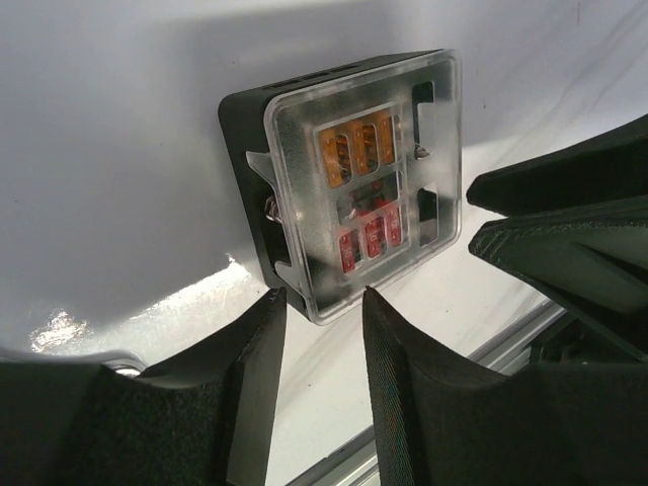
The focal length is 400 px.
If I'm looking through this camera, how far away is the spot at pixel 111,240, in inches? 5.1 in
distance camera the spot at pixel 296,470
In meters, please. 0.225 m
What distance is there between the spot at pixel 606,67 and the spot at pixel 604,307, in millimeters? 246 mm
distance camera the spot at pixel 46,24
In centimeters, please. 10.2 cm
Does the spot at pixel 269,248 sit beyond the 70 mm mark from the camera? Yes
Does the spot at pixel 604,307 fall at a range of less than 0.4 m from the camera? Yes
